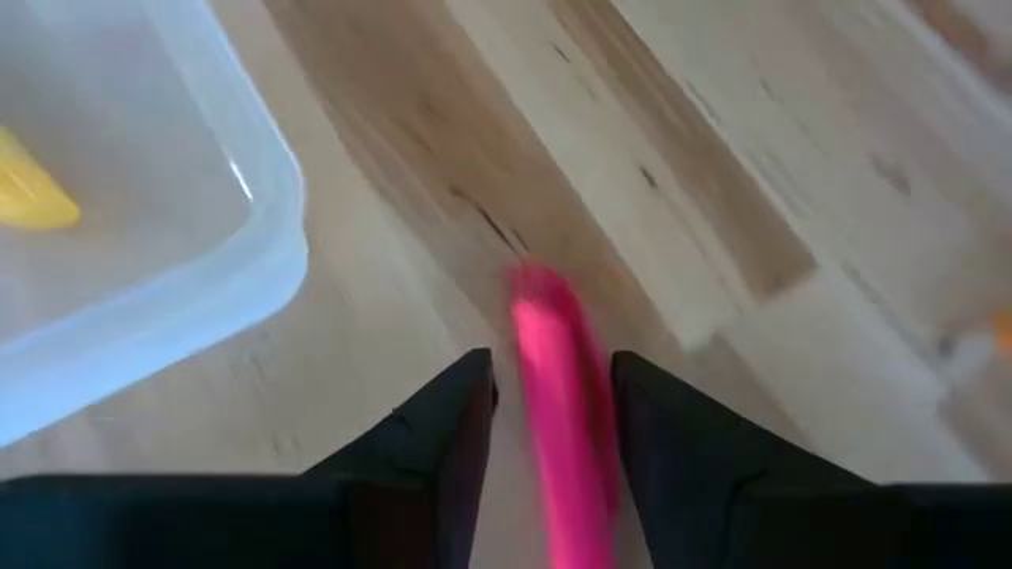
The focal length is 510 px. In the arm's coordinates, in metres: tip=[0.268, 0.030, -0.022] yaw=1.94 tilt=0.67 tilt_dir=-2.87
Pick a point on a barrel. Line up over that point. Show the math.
Barrel: pixel (544, 356)
Going straight down, the gripper lands at: (556, 378)
Error right in the image ≈ -0.005 m
Error up in the image ≈ 0.002 m
Image right, in the arm's axes = (cos(yaw), sin(yaw)) = (cos(1.94), sin(1.94)) = (-0.361, 0.933)
Image up, in the arm's axes = (-sin(yaw), cos(yaw)) = (-0.933, -0.361)
Move = error right × image right + error up × image up = -0.005 × (-0.361, 0.933) + 0.002 × (-0.933, -0.361) = (0.000, -0.005) m
New position = tip + move = (0.268, 0.030) + (0.000, -0.005) = (0.268, 0.025) m
Length of the move = √(0.000² + (-0.005)²) = 0.005 m
Lined up already (within 0.02 m)? 0.005 < 0.02, so yes
